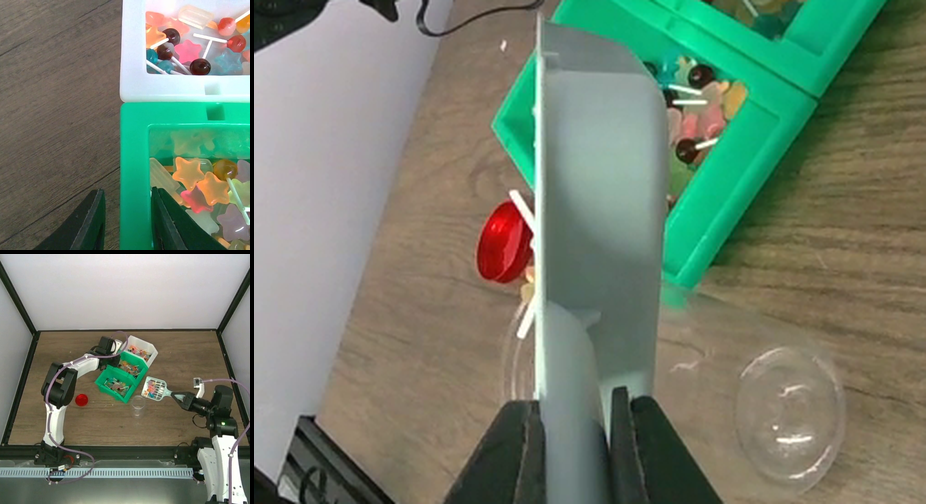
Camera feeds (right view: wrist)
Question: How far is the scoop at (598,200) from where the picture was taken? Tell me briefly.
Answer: Looks like 12.0 cm.

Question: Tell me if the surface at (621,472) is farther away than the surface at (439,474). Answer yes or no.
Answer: No

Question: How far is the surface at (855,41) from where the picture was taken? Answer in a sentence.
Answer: It's about 31.3 cm away.

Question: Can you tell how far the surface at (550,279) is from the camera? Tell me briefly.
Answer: Around 11.9 cm.

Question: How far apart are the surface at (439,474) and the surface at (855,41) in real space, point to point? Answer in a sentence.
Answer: It's about 42.1 cm.

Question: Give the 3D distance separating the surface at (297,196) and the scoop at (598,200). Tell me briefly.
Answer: Looks like 77.8 cm.

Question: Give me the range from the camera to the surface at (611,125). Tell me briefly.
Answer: 12.0 cm.

